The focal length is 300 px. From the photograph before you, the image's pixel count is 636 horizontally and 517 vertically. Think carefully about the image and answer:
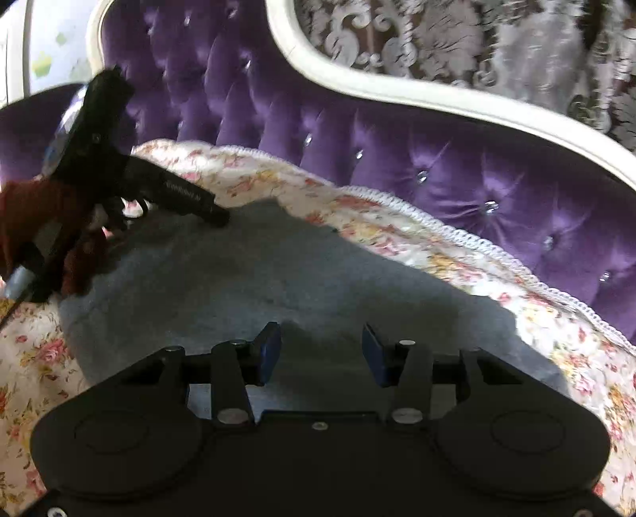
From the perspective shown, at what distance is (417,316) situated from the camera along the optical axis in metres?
0.21

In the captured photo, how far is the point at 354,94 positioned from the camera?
0.38m

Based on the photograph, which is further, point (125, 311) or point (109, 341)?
point (125, 311)

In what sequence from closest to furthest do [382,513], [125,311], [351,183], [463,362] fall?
[382,513]
[463,362]
[125,311]
[351,183]

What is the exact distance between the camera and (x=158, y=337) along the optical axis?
17.0cm

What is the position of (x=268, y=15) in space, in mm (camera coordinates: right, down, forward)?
(-96, -442, 391)

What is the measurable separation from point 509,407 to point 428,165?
0.34m

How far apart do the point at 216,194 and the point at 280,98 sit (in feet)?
0.70

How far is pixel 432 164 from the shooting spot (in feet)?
1.09

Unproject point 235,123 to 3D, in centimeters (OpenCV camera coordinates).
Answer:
(-15.6, -24.8, 47.8)

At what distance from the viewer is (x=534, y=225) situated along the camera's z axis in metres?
0.28

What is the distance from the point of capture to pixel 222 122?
0.49 metres

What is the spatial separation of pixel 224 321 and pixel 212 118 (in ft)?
1.50

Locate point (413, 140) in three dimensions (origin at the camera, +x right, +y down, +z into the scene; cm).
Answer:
(11.6, -15.2, 34.2)

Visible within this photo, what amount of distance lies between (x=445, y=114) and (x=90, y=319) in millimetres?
426

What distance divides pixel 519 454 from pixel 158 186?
0.25 metres

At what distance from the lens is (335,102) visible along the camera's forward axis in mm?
397

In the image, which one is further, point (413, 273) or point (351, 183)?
point (351, 183)

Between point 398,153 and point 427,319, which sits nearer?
point 427,319

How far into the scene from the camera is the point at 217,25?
1.306 ft

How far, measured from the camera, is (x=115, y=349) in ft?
0.51

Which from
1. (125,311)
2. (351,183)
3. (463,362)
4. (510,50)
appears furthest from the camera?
(351,183)

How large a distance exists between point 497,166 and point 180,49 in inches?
23.17
